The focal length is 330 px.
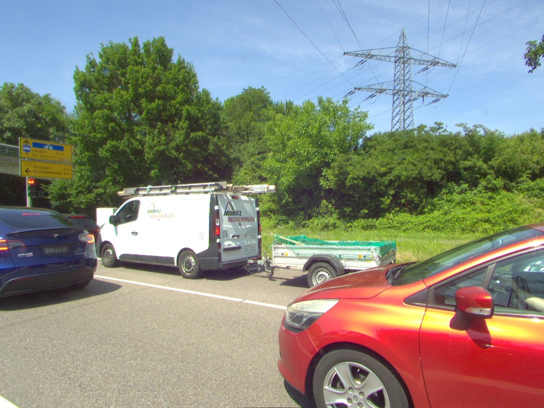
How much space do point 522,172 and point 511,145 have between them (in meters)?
1.52

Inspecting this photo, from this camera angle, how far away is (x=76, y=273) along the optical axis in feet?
19.1

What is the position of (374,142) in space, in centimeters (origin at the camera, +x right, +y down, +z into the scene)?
(605, -348, 1984)

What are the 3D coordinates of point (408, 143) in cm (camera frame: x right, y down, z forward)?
(815, -343, 1993)

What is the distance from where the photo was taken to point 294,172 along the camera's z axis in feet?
62.7

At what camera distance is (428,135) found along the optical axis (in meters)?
18.1

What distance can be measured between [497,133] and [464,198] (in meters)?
3.94

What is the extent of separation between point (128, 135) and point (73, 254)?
19.5 m

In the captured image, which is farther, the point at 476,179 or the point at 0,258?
the point at 476,179

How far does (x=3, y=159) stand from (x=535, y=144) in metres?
38.8

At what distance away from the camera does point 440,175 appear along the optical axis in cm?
1645

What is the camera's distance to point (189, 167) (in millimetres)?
23289

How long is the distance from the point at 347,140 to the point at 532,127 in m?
11.7

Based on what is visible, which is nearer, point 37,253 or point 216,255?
point 37,253

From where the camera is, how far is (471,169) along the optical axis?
60.3 ft

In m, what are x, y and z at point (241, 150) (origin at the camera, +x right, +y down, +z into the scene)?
(-2.84, -4.79, 31.06)

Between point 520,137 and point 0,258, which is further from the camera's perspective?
point 520,137

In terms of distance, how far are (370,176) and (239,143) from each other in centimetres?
1889

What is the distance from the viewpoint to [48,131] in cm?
3501

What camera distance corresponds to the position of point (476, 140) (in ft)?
57.4

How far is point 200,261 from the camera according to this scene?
744cm

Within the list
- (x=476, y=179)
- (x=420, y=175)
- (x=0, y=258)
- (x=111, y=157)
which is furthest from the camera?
(x=111, y=157)

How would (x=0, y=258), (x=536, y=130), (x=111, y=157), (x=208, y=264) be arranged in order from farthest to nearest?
(x=111, y=157), (x=536, y=130), (x=208, y=264), (x=0, y=258)
